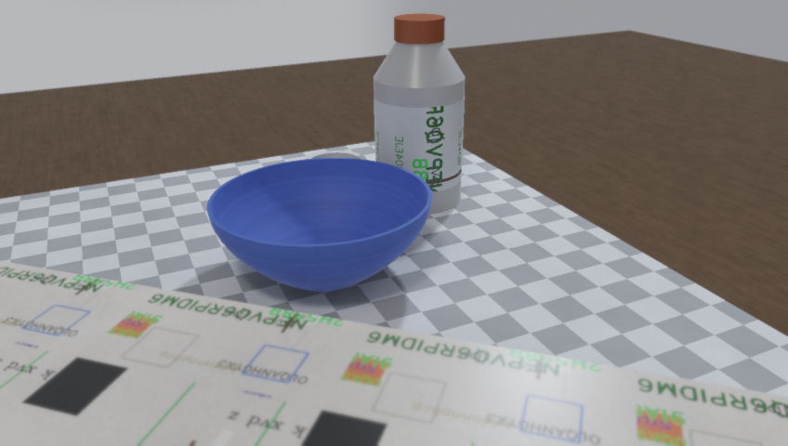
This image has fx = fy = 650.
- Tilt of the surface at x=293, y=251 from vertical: 7°
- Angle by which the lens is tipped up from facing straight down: 65°
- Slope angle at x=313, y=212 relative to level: 46°
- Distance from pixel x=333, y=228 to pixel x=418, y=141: 0.073m
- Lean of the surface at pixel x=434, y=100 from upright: 0°
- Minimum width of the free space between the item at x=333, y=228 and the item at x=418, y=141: 0.028m
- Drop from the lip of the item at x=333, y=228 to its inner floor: 0.040m
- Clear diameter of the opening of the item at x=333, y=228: 0.107m
